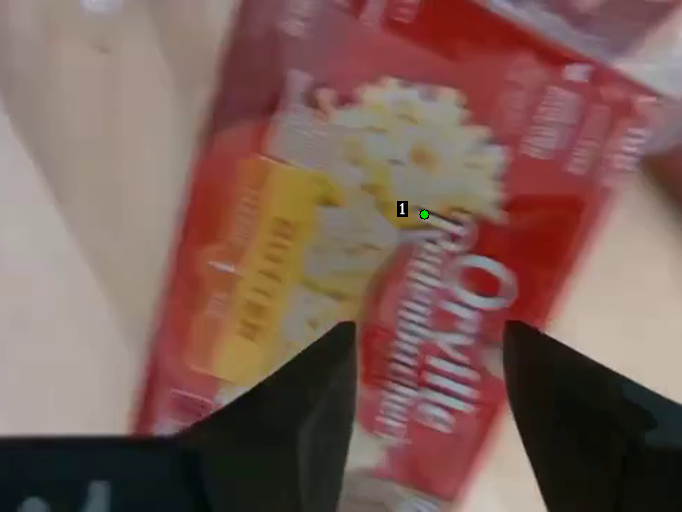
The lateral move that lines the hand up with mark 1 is 3 mm to the left.
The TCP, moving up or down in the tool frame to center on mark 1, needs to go 27 mm up.
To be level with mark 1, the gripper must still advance 9 mm.
